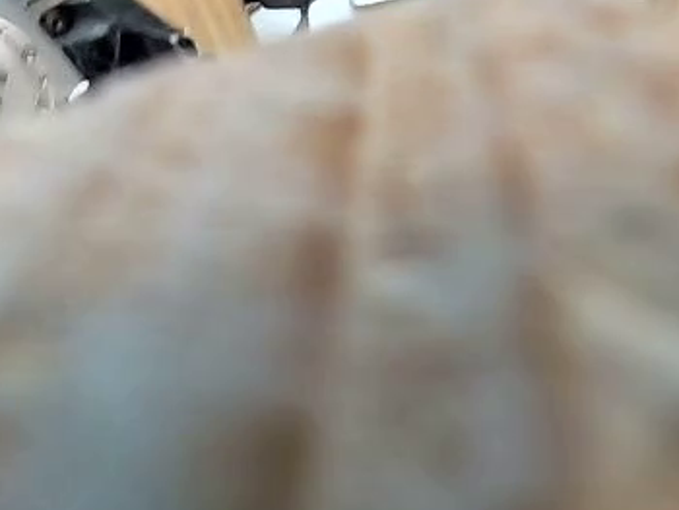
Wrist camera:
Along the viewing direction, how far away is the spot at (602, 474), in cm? ~6.3 cm
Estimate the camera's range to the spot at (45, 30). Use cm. ~23.2 cm
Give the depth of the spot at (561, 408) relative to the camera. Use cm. ~7.4 cm
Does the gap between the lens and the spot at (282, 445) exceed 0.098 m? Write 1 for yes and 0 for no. 0
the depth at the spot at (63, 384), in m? ~0.061 m
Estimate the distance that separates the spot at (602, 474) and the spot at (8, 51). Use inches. ~10.4 in
